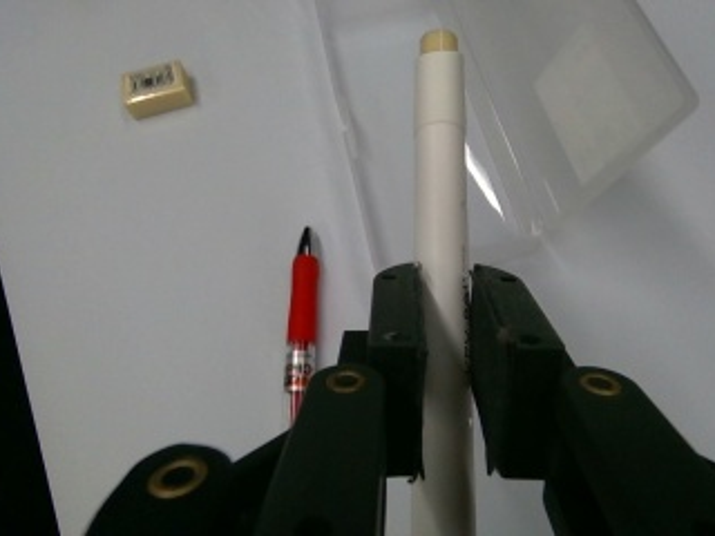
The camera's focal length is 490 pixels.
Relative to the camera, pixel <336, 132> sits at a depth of 25.2 cm.
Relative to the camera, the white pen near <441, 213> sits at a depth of 9.3 cm.
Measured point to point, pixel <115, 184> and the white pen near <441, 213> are 21.4 cm apart.
